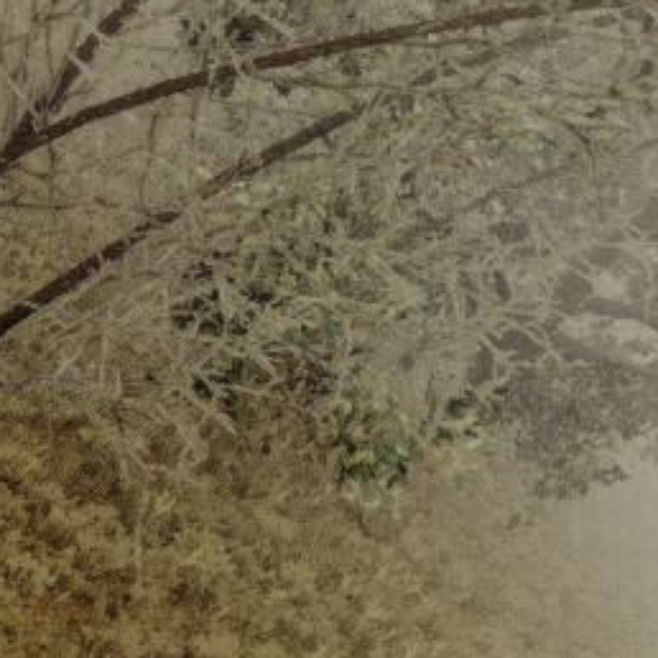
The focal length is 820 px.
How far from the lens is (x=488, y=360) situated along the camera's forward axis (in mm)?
12167

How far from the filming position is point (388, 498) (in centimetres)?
1219

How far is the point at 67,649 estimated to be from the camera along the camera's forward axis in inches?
262

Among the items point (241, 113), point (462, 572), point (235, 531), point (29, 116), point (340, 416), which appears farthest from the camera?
point (462, 572)

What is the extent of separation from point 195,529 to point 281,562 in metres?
1.24

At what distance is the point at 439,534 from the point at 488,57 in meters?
8.02

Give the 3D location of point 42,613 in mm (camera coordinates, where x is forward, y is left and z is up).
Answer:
(7190, 2319, -2422)

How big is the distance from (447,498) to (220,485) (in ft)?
17.0

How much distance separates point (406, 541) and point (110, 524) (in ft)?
15.6

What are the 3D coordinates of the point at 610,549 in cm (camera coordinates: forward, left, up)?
(1808, -669, -524)

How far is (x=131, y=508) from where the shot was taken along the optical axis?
8.54 metres

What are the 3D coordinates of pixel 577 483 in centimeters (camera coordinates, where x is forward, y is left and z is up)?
(1171, -375, -232)

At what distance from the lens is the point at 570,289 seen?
11.9 m

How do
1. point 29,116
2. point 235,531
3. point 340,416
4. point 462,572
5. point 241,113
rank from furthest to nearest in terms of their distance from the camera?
point 462,572 → point 241,113 → point 235,531 → point 340,416 → point 29,116

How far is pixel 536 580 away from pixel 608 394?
3.97 m

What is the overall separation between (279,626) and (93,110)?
6050mm

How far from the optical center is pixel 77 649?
6538 mm

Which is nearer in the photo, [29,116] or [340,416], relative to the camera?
[29,116]

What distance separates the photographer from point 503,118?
651cm

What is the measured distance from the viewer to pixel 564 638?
12330mm

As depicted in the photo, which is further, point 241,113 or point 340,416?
point 241,113

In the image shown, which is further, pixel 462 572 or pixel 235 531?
pixel 462 572

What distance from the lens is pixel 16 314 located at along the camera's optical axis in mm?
7386
